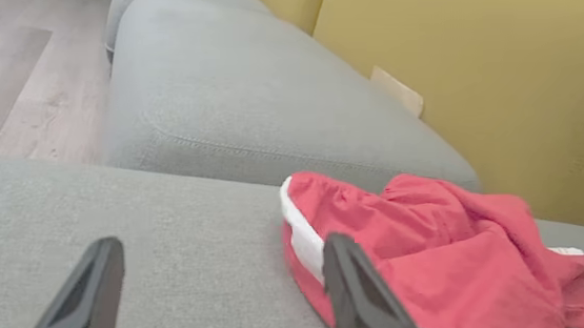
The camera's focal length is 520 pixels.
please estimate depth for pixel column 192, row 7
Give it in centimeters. About 136.9 centimeters
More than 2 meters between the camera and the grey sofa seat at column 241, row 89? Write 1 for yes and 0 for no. 0
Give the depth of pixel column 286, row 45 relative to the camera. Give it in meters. About 1.226 meters
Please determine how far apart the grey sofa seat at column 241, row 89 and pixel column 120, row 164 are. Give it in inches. About 8.8 inches
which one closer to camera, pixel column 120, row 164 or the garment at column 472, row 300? The garment at column 472, row 300
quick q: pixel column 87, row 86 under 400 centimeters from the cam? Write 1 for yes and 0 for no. 1
